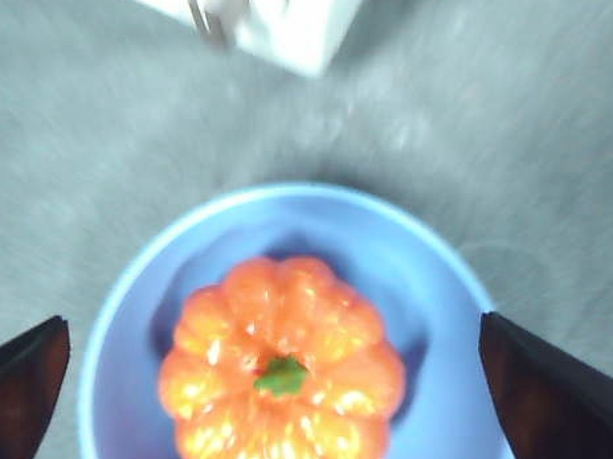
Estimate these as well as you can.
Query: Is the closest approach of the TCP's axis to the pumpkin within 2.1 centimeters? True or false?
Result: False
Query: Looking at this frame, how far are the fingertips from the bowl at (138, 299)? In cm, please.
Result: It's 9.4 centimeters.
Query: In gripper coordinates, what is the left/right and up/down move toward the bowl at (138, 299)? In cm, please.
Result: It's 4.7 centimeters left and 3.6 centimeters down.
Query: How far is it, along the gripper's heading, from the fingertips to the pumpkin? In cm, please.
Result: The pumpkin is 4.5 centimeters ahead.
